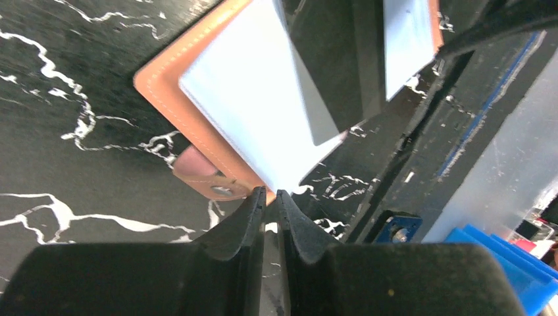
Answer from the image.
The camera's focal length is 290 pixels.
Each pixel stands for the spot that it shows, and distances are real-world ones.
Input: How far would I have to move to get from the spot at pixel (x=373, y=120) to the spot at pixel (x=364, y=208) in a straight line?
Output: Approximately 99 millimetres.
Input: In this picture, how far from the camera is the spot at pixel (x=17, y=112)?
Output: Approximately 102 millimetres.
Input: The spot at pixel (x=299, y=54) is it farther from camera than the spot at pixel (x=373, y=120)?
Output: No.
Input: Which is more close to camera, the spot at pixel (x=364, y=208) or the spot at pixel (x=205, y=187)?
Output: The spot at pixel (x=205, y=187).
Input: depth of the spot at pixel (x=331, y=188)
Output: Approximately 211 millimetres.
